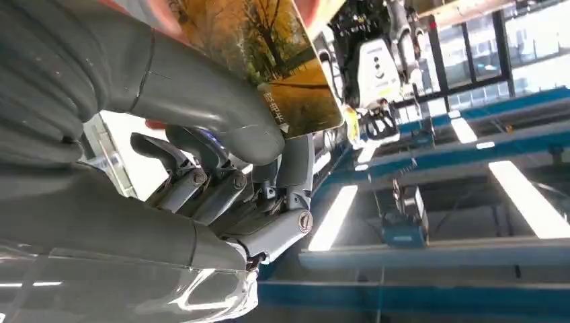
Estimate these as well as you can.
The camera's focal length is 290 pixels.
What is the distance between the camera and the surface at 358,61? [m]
1.77
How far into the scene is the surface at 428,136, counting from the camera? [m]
4.14
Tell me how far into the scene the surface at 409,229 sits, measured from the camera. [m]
2.01
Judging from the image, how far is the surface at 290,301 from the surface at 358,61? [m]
1.81
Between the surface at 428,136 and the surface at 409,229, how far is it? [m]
2.58
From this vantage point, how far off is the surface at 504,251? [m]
1.99
